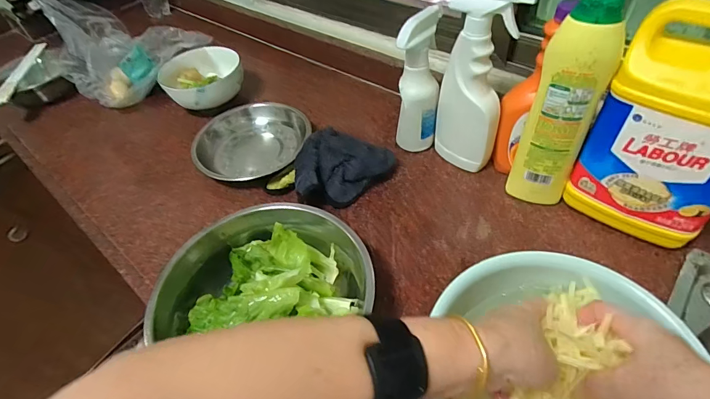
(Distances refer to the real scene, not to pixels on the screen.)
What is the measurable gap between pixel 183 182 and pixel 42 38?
0.772 meters

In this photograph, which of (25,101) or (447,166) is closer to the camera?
(447,166)

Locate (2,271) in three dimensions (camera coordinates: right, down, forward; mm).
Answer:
(-883, 180, 974)

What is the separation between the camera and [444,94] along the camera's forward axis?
0.536 m

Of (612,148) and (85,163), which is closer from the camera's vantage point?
(612,148)

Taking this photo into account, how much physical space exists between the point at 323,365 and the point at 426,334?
0.070 meters

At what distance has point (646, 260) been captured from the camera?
0.456 m

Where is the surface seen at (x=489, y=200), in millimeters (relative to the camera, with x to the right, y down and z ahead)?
(186, 1, 540)

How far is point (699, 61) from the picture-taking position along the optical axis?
339mm

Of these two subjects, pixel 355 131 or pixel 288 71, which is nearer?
pixel 355 131

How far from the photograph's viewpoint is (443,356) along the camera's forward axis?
23.0 centimetres

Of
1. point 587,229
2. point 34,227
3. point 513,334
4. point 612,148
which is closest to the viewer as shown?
point 513,334

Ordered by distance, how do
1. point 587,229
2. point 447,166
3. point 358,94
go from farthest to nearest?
point 358,94 → point 447,166 → point 587,229

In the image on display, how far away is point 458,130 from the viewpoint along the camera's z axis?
1.780ft

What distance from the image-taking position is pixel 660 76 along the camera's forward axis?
35.5 centimetres

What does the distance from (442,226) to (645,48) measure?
28.4 centimetres

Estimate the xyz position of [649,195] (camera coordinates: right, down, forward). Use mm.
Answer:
(319, -4, 421)

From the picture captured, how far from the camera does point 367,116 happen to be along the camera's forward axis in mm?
684

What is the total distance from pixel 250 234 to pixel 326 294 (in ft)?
0.476

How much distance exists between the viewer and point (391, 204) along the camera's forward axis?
55.3 centimetres

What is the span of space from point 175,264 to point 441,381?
0.331 meters

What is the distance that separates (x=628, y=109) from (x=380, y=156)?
0.299 m

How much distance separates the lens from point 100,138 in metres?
0.773
